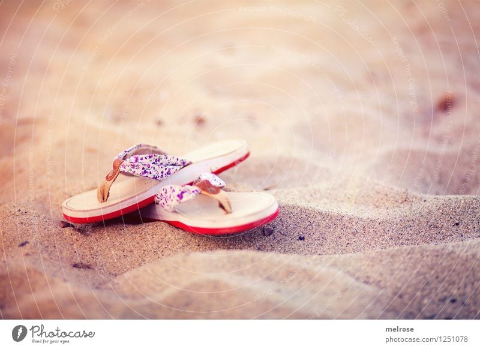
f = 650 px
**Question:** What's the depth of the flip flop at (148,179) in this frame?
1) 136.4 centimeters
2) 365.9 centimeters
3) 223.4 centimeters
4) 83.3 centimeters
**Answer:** 4

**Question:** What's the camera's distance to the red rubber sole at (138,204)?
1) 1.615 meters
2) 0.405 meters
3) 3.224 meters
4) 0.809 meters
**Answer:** 4

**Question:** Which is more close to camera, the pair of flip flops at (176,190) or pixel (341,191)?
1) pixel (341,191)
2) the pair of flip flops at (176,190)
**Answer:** 2

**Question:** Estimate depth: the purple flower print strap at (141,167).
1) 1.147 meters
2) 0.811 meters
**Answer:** 2

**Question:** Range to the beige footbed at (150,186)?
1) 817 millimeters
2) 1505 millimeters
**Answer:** 1

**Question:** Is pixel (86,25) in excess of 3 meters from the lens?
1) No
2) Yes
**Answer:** 1

